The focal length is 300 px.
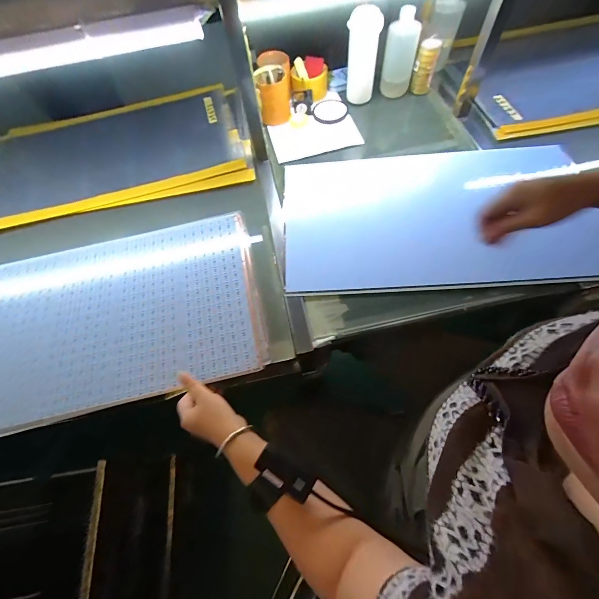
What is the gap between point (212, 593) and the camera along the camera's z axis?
0.623 meters

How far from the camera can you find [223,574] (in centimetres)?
64.8

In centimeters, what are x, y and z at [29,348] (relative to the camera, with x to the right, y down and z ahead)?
(-48.2, 8.7, 52.9)

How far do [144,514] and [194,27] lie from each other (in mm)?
1003

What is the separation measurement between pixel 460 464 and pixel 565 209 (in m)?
0.321

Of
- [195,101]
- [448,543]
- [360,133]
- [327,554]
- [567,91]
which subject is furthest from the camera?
[567,91]

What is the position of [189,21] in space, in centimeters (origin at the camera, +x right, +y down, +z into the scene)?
(-16.6, -41.8, 44.6)

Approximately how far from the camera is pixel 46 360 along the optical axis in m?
0.517

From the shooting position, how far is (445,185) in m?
0.780

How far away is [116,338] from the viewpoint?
0.528m

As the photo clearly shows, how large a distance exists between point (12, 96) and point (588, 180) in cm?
168.7

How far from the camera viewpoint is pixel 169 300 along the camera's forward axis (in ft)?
1.809

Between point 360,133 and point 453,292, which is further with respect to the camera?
point 360,133

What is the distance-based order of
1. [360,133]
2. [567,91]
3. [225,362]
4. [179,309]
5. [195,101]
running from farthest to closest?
1. [567,91]
2. [195,101]
3. [360,133]
4. [179,309]
5. [225,362]

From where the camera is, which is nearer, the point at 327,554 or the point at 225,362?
the point at 327,554

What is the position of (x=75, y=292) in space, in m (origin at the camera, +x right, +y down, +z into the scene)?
(-0.432, -0.014, 0.574)

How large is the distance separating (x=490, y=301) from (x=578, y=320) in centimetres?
27.4

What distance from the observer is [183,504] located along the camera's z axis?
1.042 meters

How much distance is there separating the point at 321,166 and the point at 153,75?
2.526 feet

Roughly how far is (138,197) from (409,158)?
2.102ft

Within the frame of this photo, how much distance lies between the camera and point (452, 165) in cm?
73.2

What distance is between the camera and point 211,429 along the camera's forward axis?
1.333 feet

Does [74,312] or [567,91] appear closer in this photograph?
[74,312]
